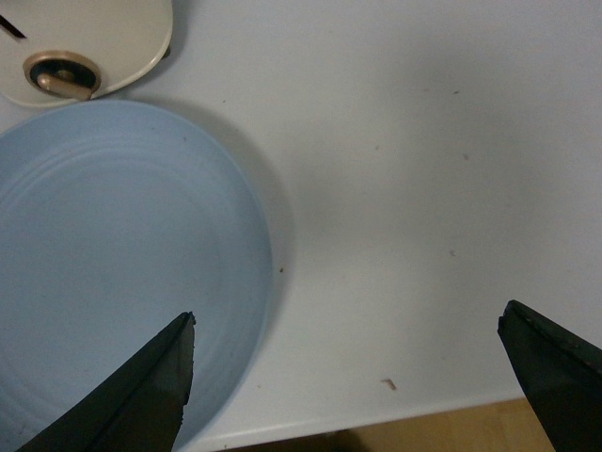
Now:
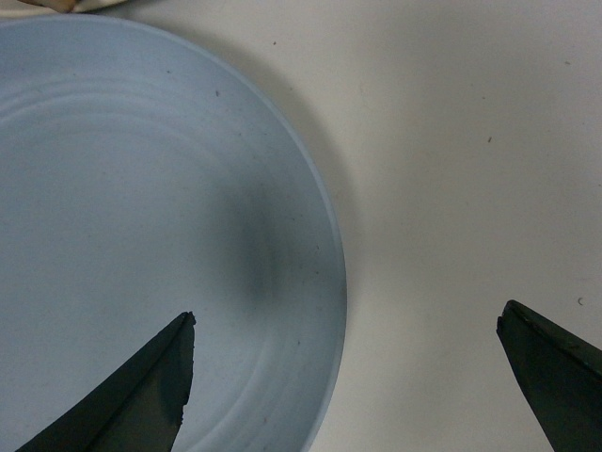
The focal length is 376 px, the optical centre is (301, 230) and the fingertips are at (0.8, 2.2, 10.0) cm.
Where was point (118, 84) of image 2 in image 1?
[120, 140]
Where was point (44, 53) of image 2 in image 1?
[71, 127]
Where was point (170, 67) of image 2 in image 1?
[153, 125]
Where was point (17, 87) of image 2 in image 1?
[55, 150]
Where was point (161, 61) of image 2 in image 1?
[147, 123]
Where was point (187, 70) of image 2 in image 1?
[164, 126]
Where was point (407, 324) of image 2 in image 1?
[329, 282]
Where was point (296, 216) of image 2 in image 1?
[242, 213]
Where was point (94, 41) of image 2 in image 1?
[103, 116]
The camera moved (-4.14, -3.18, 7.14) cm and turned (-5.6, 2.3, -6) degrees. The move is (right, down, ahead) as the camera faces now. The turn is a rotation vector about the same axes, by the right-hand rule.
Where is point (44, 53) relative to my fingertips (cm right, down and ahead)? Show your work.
Match in image 1: (71, 127)
Lens distortion: small, but there's too little parallax to triangulate reliably
Estimated depth: about 16.0 cm
Right of the camera: about -11.1 cm
Down from the camera: about -7.7 cm
Offset = (right, down, depth) - fingertips = (-11.1, -7.7, 16.0) - (0.8, 2.2, 10.0) = (-11.9, -9.9, 6.0) cm
If I closed now, would that point be between the fingertips? no
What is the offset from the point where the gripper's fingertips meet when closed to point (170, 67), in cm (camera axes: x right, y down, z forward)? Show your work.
Match in image 1: (153, 125)
Lens distortion: small
Without the rotation = (153, 125) rotated by (5.6, -2.3, 6) degrees = (144, 65)
Disparity in x = 144 - 170 = -26 px
Pixels from centre = 144 - 301 = -157 px
Depth = (focal length * move right - pixels from centre * move ahead) / disparity = (376 * (-4.14) - (-157) * 7.14) / (-26) = (-1556.64 - (-1120.98)) / (-26) = -435.66 / (-26) = 16.8 cm
Right of the camera = (x - centre x) * depth / focal length = (170 - 301) * 16.8 / 376 = -5.9 cm
Down from the camera = (y - centre y) * depth / focal length = (67 - 230) * 16.8 / 376 = -7.3 cm
Offset = (right, down, depth) - fingertips = (-5.9, -7.3, 16.8) - (0.8, 2.2, 10.0) = (-6.7, -9.5, 6.8) cm
If I closed now, would that point be between the fingertips? no
